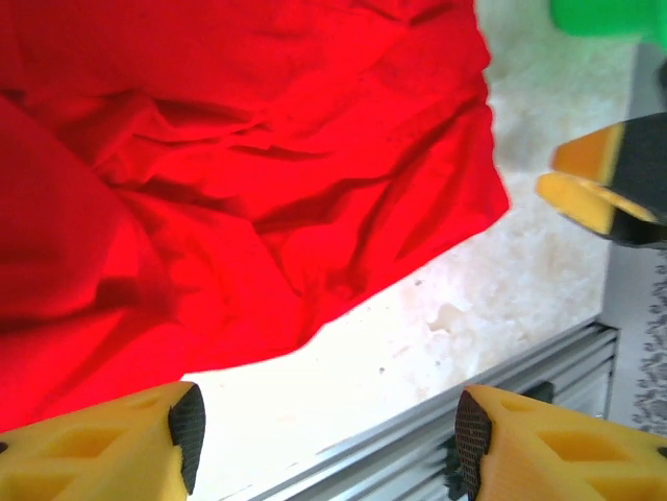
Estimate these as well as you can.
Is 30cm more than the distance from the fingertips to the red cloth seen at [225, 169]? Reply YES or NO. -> YES
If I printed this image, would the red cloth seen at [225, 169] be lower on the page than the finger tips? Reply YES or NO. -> NO
